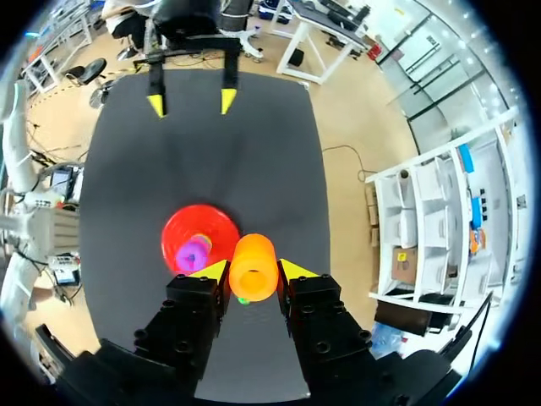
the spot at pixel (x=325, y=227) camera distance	0.45 metres.
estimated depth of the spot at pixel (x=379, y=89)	2.06 metres.
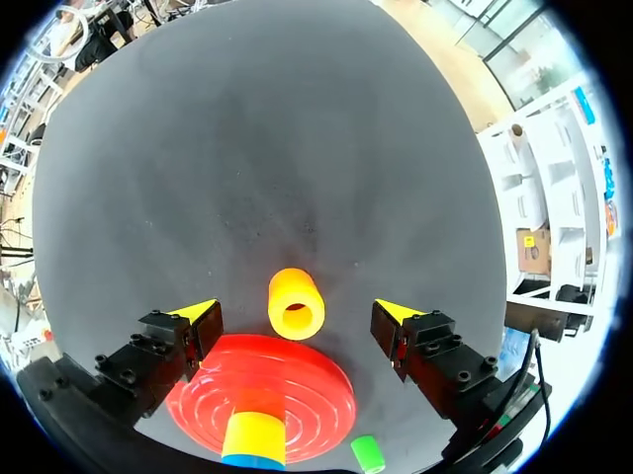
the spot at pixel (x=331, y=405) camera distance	0.12 metres.
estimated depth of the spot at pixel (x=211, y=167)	0.14 metres.
